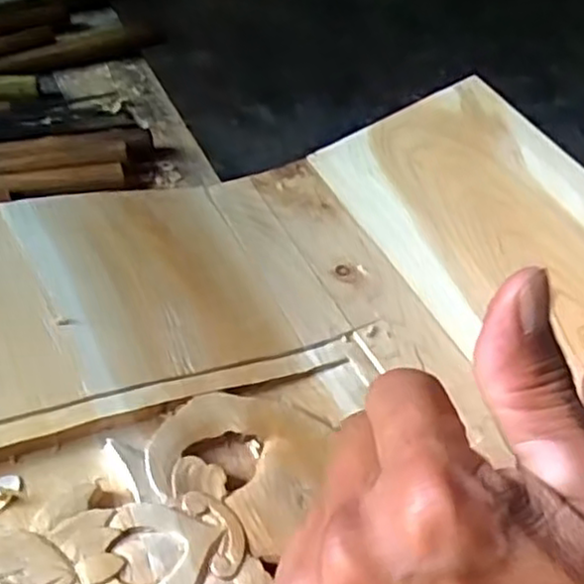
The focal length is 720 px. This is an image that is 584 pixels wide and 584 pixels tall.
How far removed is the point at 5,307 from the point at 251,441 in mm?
122

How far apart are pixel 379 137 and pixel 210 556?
11.69 inches

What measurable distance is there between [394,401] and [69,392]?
142 mm

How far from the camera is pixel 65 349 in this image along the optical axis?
301 mm

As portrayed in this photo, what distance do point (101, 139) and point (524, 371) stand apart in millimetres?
361

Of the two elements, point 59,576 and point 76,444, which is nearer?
point 59,576

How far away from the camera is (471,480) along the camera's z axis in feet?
0.58

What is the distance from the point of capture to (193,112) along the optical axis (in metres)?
1.36

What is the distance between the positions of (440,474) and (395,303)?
20.7 cm

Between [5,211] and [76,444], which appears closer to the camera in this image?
[76,444]

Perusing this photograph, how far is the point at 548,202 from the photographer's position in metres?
0.42

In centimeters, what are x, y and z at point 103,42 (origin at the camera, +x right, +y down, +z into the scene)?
(-14.9, -19.7, 57.5)

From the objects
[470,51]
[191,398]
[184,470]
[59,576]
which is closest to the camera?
[59,576]

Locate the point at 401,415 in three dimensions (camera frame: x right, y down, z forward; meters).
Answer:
(0.030, 0.035, 0.201)

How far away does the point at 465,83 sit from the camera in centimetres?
48.0

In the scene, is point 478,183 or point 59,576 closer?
point 59,576

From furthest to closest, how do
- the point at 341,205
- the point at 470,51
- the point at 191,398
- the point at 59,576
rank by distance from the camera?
the point at 470,51 → the point at 341,205 → the point at 191,398 → the point at 59,576

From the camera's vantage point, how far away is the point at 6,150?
0.46 meters

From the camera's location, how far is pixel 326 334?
0.36 m

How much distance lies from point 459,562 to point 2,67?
0.50m

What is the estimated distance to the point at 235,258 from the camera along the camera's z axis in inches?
14.98

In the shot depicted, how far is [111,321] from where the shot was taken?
31.9 cm

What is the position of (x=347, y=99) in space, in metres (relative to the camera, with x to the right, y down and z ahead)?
(0.106, -0.372, 1.437)
